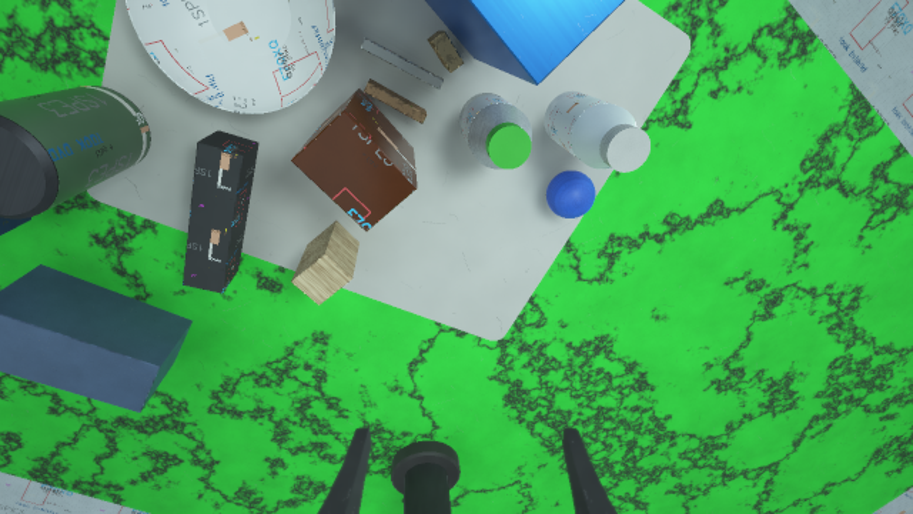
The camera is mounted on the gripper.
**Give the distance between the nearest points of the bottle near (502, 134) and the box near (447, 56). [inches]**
1.3

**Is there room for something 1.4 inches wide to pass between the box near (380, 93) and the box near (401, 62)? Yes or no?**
no

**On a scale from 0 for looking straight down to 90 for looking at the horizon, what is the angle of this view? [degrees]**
28

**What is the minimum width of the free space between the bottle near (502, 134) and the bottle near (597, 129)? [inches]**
1.2

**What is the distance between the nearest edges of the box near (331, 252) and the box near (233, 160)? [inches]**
2.2

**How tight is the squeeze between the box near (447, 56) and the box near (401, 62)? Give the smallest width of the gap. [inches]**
0.3

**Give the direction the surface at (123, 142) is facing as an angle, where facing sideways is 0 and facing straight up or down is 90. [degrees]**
0

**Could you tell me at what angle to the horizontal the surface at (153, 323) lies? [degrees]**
90

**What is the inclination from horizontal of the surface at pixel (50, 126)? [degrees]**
90

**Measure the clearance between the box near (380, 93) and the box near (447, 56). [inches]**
1.5

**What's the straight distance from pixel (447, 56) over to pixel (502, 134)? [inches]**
2.8

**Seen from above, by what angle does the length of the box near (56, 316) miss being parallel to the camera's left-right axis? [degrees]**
32

